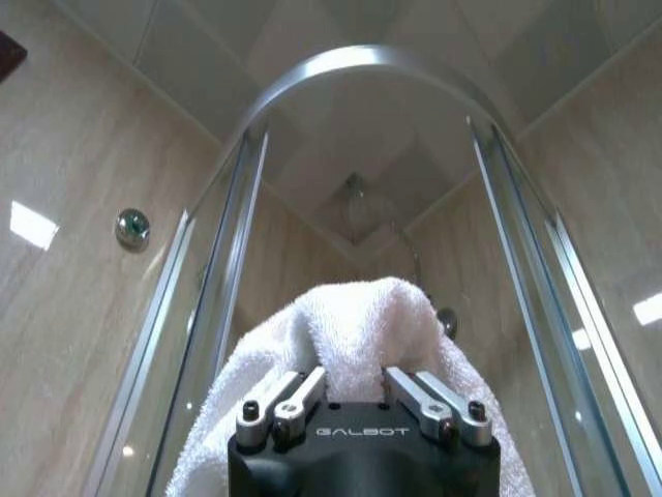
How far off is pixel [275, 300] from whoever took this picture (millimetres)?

1290 millimetres.

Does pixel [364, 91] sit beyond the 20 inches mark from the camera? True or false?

True.

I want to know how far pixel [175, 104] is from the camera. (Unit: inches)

49.9 inches.

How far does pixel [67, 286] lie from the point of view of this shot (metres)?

0.846 metres.

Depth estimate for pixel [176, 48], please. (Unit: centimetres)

114.9 centimetres.

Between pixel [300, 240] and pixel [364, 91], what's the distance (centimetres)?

57.3 centimetres.

